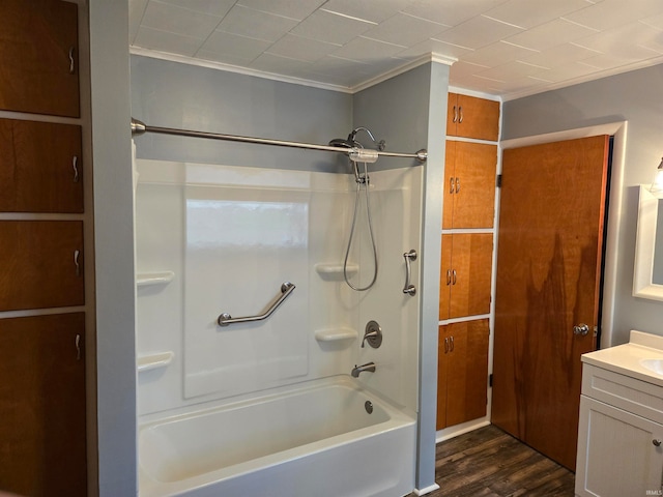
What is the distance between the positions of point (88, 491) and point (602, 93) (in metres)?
3.25

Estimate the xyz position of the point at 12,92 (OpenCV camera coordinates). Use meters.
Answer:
(-1.19, -0.58, 1.66)

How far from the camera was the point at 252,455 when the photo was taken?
8.45 ft

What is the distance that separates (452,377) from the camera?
3016mm

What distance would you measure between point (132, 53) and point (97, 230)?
1.14m

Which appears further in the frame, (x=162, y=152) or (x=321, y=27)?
(x=162, y=152)

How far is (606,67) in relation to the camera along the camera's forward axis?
7.85 ft

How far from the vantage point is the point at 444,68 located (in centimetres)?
231

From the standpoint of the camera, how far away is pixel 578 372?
2619 mm

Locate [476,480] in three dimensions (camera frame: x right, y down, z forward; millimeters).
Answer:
(848, 1365, 2594)

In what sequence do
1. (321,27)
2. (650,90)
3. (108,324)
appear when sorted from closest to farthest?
(108,324)
(321,27)
(650,90)

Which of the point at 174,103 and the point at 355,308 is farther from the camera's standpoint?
the point at 355,308

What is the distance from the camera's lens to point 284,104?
8.71 ft

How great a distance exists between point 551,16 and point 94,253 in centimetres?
197

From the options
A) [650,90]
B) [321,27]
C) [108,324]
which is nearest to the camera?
[108,324]

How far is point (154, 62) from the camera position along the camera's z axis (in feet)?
7.45

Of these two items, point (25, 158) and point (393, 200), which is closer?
point (25, 158)

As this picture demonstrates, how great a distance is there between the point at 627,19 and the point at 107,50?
1.99 m

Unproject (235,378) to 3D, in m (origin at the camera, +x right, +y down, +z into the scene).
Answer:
(-0.57, 0.77, 2.61)

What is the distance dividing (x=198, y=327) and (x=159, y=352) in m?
0.24

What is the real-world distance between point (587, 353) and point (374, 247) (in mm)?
1295

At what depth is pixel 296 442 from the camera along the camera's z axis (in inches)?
106

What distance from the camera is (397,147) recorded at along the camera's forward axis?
253 cm
